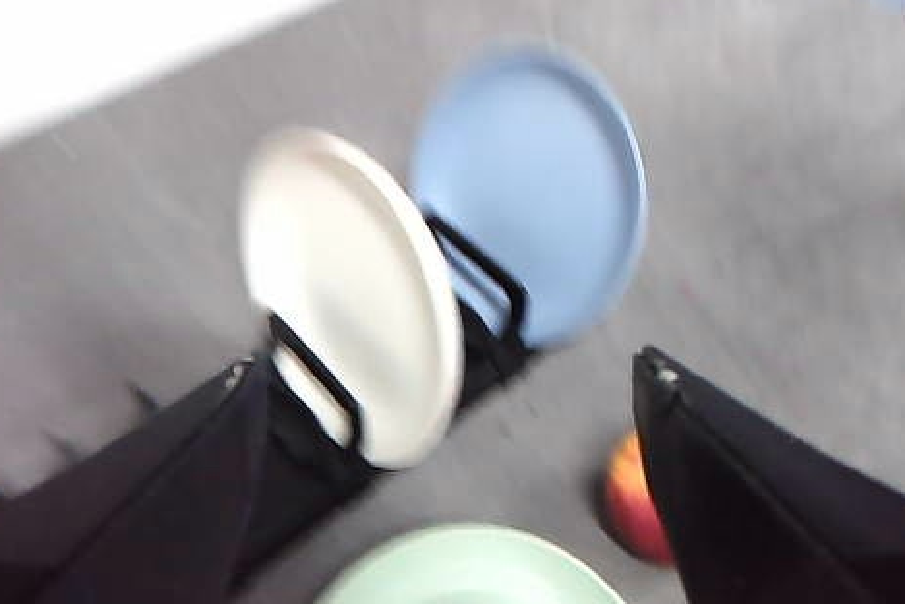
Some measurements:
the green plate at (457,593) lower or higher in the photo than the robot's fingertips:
Lower
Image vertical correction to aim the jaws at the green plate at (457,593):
Down
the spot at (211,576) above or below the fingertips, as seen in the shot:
Below
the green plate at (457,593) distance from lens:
20 inches
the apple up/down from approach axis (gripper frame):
Down: 11 inches
